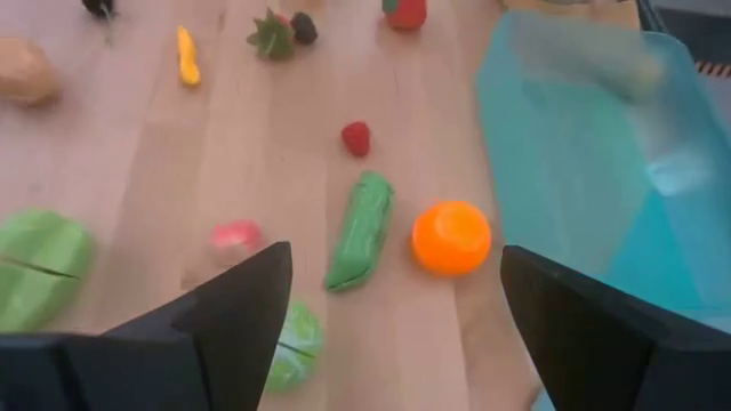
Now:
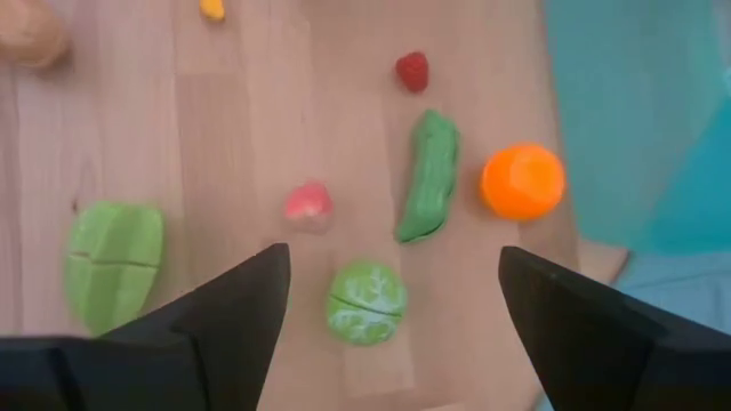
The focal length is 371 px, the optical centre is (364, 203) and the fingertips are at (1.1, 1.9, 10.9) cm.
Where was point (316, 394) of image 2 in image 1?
out of view
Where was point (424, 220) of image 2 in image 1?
[349, 265]
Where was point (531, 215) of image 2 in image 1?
[461, 267]
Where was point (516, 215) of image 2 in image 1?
[446, 266]
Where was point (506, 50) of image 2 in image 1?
[444, 131]
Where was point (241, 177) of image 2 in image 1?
[179, 212]
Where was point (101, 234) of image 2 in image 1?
[14, 233]
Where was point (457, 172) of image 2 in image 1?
[388, 226]
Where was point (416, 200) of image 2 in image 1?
[344, 246]
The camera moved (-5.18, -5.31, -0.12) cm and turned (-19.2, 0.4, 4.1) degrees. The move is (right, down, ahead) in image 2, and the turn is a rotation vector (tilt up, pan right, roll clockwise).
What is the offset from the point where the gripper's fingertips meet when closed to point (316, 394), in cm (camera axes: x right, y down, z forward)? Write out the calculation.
Same point in image 1: out of view, so can't triangulate
Estimated depth ≈ 24.3 cm
Right of the camera = (x - centre x) * depth / focal length = (316 - 364) * 24.3 / 371 = -3.1 cm
Down from the camera = (y - centre y) * depth / focal length = (394 - 203) * 24.3 / 371 = 12.5 cm
From the fingertips = (right, down, depth) - fingertips = (-3.1, 12.5, 24.3) - (1.1, 1.9, 10.9) = (-4.2, 10.6, 13.4) cm
Is that point where the fingertips would close? no
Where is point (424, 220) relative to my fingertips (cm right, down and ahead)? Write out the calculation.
Same point in image 1: (349, 265)
Lens distortion: small
Without the rotation = (349, 265) rotated by (19.2, -0.4, -4.1) degrees = (346, 141)
Shift in y = 141 - 220 = -79 px
Pixels from centre = 141 - 203 = -62 px
Depth = (focal length * move down - pixels from centre * move ahead) / shift = (371 * (-5.31) - (-62) * (-0.12)) / (-79) = (-1970.01 - 7.44) / (-79) = -1977.45 / (-79) = 25.0 cm
Right of the camera = (x - centre x) * depth / focal length = (424 - 364) * 25.0 / 371 = 4.0 cm
Down from the camera = (y - centre y) * depth / focal length = (220 - 203) * 25.0 / 371 = 1.1 cm
From the fingertips = (right, down, depth) - fingertips = (4.0, 1.1, 25.0) - (1.1, 1.9, 10.9) = (2.9, -0.8, 14.1) cm
Is that point where the fingertips would close? no
